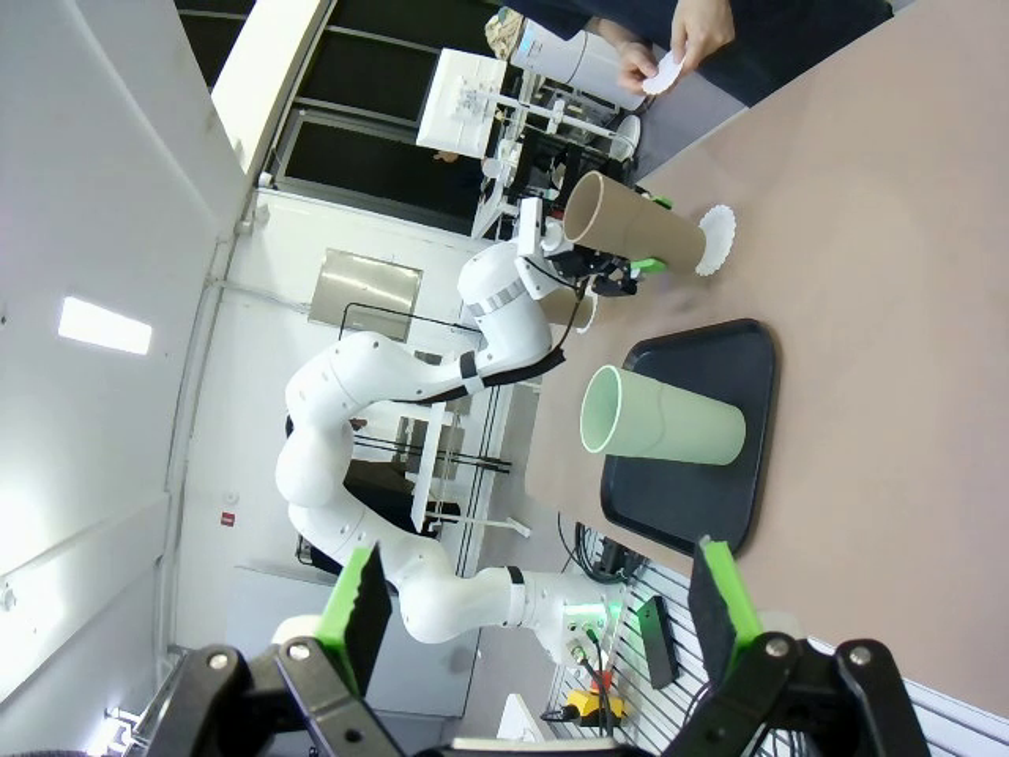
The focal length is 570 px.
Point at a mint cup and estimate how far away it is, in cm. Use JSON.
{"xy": [636, 417], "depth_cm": 51.0}
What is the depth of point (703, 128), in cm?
237.8
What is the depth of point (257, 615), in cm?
369.9
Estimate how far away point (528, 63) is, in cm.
288.7
